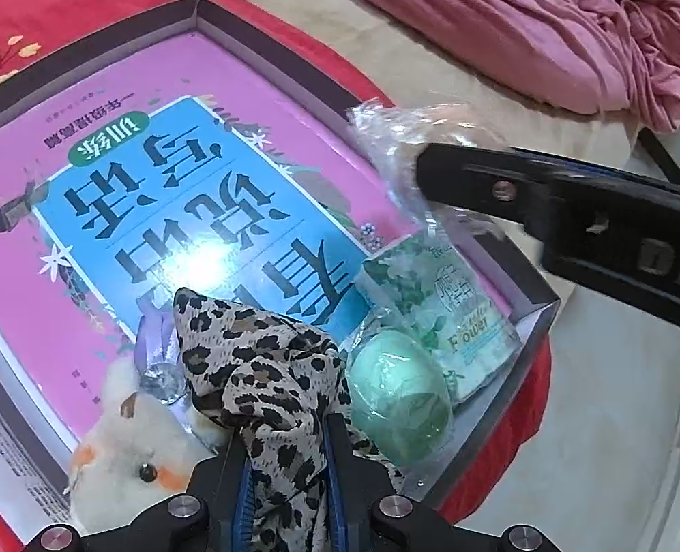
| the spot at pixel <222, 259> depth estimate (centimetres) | 19 |
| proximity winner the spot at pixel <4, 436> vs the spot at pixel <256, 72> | spot at pixel <4, 436> |
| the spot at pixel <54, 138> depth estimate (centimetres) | 19 |
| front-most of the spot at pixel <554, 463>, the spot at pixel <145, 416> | spot at pixel <145, 416> |
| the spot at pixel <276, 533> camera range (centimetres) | 9 |
